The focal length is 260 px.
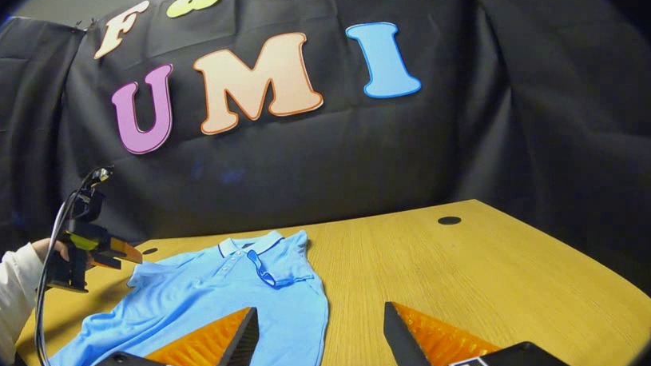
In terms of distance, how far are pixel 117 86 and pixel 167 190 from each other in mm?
514

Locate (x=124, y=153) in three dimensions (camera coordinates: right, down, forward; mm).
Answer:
(-685, -128, 671)

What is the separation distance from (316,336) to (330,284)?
0.121m

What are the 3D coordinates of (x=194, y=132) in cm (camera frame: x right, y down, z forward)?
(-38.5, -17.6, 67.4)

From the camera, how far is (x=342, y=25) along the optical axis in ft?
2.123

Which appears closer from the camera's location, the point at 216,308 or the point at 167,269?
the point at 216,308

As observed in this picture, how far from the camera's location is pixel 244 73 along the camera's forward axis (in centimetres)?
67.0

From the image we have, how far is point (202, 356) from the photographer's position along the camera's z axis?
0.074 m

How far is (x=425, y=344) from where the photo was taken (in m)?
0.086

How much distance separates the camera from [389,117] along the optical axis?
2.168ft

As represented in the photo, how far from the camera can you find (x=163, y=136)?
2.159ft

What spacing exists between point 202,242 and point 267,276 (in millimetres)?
371

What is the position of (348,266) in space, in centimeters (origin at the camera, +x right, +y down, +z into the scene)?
(3.9, 15.7, 40.3)

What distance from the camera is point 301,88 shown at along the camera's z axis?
671mm

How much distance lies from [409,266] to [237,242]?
1.452 ft

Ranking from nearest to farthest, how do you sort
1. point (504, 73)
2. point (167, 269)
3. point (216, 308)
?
point (216, 308), point (167, 269), point (504, 73)

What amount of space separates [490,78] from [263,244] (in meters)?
0.850

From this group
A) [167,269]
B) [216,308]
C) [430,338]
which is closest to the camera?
[430,338]

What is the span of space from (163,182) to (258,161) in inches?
13.02

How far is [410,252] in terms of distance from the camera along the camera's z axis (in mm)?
409

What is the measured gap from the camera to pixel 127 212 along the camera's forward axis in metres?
0.711

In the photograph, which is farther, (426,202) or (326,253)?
(426,202)

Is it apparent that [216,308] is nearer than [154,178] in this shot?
Yes
